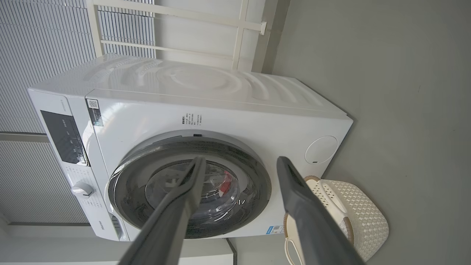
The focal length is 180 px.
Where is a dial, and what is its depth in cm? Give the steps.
Location: (83, 189)
Opposite edges: (74, 185), (90, 195)
Span in the image = √((90 − 74)² + (195 − 185)²) = 19 px
Actual span ≈ 5.3 cm
Depth = focal length × actual span / span in the image = 180 × 5.3 / 19 = 50.2 cm
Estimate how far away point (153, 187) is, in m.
0.571
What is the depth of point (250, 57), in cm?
135.2
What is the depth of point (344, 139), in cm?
59.5
